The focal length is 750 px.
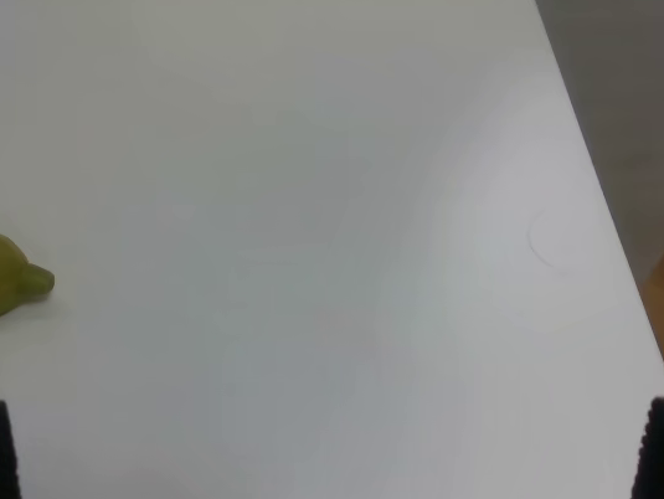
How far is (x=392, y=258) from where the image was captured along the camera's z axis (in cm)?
47.7

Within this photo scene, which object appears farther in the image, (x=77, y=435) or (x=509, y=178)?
(x=509, y=178)

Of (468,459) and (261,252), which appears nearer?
(468,459)

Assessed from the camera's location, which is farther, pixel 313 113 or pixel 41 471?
pixel 313 113

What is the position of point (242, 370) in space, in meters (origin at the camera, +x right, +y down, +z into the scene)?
(-0.050, 0.068, 0.424)

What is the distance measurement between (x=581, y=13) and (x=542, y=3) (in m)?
0.041

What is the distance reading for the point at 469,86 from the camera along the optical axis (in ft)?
1.922

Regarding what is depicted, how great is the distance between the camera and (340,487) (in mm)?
382

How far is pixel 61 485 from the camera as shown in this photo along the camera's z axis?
14.95 inches

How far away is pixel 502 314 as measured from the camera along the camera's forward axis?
0.452 metres

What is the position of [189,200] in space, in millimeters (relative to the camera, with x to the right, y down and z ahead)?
(-96, -33, 508)

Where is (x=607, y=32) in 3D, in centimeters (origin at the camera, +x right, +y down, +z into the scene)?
(27.5, -21.6, 77.2)

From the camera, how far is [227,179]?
0.521 metres

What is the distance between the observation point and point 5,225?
49.0 centimetres

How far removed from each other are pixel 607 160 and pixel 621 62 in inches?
5.97

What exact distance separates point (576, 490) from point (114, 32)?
1.604 ft

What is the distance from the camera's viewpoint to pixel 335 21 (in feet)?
2.095

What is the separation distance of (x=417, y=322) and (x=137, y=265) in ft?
0.582

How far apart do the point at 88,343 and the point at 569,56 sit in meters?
0.588

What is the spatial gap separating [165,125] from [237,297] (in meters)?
0.167

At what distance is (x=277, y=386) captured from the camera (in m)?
0.418
